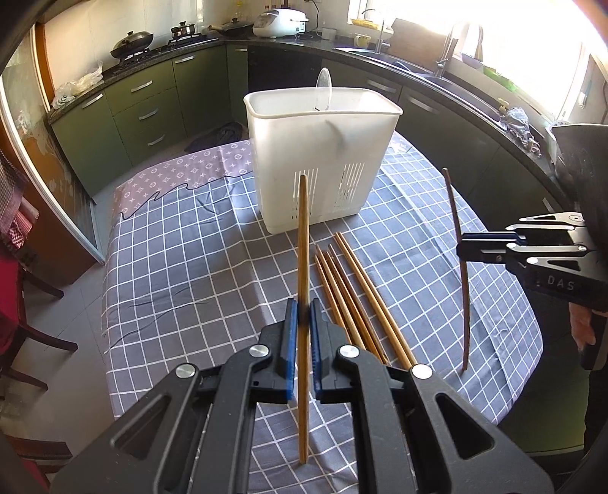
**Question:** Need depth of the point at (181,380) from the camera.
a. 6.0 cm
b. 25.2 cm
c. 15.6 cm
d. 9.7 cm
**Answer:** a

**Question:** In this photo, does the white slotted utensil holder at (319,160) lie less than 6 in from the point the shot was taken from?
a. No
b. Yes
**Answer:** a

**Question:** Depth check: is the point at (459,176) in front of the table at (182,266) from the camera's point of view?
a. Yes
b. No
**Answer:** b

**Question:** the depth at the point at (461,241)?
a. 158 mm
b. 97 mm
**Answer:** a

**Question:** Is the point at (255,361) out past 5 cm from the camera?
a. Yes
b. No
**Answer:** a

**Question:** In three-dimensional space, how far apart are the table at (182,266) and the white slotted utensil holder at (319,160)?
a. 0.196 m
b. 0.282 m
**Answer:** a

